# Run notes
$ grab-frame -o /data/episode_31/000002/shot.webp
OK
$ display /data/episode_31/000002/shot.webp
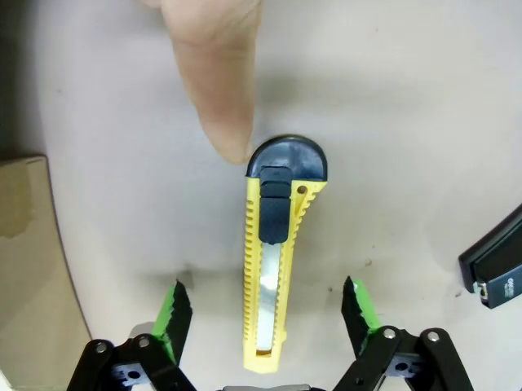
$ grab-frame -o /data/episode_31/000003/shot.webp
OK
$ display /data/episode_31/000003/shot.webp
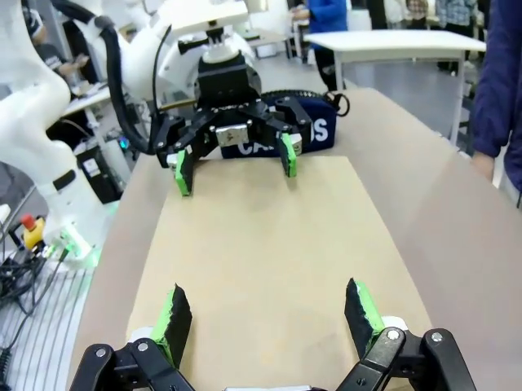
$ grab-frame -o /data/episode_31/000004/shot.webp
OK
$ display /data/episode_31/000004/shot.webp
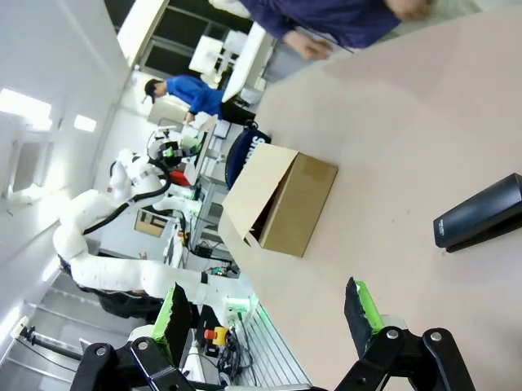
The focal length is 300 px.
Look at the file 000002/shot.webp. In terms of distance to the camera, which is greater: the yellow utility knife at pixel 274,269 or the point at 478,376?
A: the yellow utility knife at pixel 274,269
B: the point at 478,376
B
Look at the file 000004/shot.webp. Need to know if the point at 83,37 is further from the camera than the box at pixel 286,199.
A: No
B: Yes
B
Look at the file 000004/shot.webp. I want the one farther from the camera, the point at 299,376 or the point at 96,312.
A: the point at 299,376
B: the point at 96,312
B
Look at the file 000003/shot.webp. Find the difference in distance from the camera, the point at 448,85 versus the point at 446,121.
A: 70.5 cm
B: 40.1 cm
A
